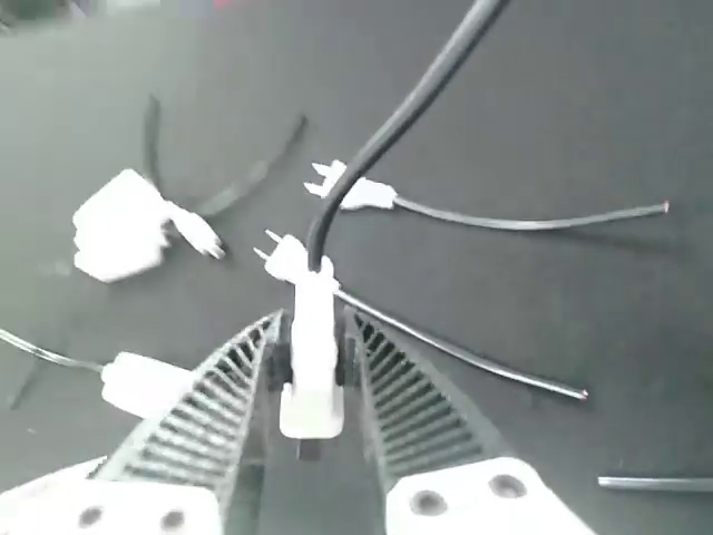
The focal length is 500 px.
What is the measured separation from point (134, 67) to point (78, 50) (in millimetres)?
117

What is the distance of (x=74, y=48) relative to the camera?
0.534m

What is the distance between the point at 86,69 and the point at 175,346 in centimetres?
35.3

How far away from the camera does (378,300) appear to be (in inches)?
10.70

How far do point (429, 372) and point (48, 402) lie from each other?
0.310 meters

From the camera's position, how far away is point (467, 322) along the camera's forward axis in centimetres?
24.7

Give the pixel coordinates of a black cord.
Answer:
[390,124]

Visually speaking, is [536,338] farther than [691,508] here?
Yes

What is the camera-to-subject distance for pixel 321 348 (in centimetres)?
12.0

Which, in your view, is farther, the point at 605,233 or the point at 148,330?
the point at 148,330

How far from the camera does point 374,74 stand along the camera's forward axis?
332 mm

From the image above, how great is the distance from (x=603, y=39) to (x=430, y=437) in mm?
262

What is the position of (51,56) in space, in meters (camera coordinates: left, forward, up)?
(0.346, 0.551, 0.232)

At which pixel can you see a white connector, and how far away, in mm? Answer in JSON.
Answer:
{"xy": [309, 385], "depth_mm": 121}

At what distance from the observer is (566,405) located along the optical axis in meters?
0.213

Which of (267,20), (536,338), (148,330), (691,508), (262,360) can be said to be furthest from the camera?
(267,20)

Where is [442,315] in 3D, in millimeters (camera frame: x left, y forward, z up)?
(-38, 254, -24)

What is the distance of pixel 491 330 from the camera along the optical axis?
0.788 ft

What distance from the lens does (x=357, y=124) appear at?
1.053 feet
